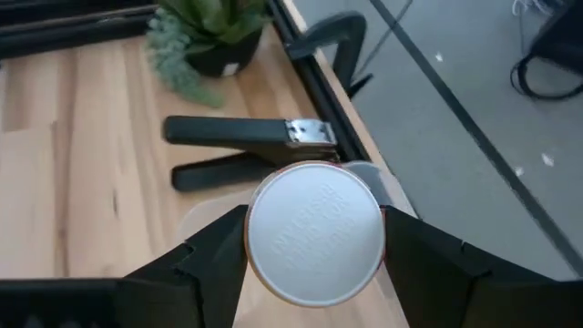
<question>i need the depth for the round white cap
(in centimetres) Leave out the unit.</question>
<answer>9.5</answer>
<question>Before I do anything, I need to know how wide the round white cap is. (in centimetres) Leave out the unit.</question>
<answer>4.4</answer>
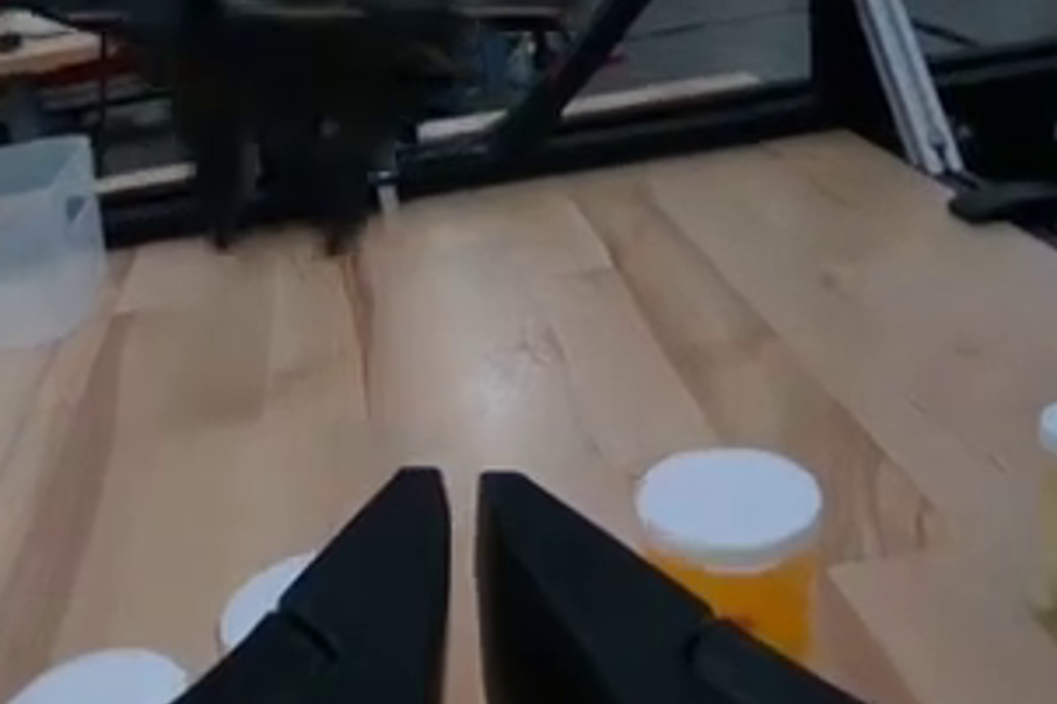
<question>i need the depth for the white cap at (729, 502)
(in centimetres) Leave out the unit.</question>
<answer>28.7</answer>
<question>Before I do anything, I need to know how wide the white cap at (729, 502) is. (in centimetres) Leave out the unit.</question>
<answer>4.4</answer>
